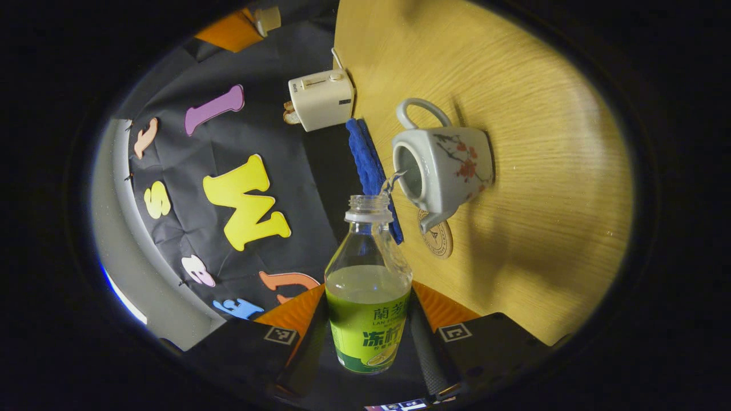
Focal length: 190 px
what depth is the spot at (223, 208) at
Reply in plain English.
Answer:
It's 529 mm away.
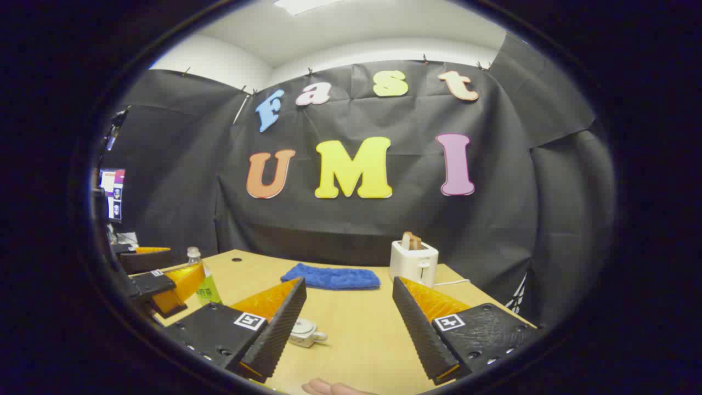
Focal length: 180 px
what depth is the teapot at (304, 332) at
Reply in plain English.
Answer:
It's 240 mm away.
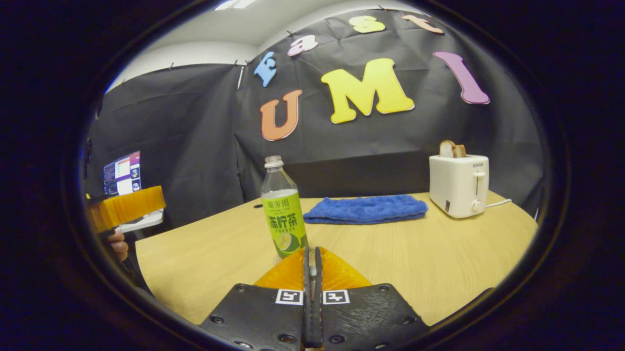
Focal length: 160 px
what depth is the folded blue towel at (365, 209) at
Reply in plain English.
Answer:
It's 425 mm away.
